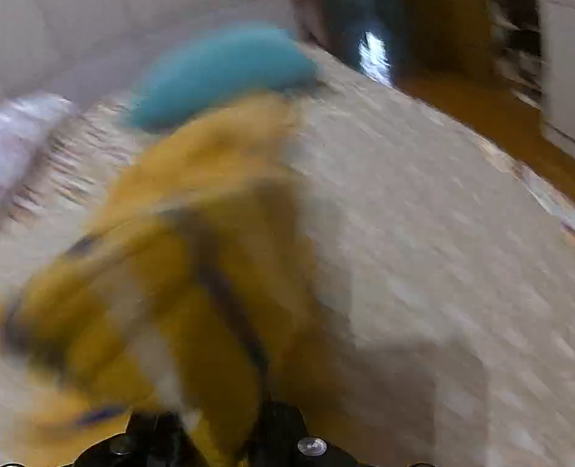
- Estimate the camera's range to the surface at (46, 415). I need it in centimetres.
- Approx. 20.7 cm
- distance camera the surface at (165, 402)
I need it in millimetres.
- Approx. 74 mm
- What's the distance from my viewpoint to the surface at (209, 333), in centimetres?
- Approx. 7.9 cm
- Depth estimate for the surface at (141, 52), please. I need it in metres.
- Approx. 1.777 m
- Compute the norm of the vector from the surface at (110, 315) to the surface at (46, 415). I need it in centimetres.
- Approx. 22.6 cm
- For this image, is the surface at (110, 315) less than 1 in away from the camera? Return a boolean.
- False
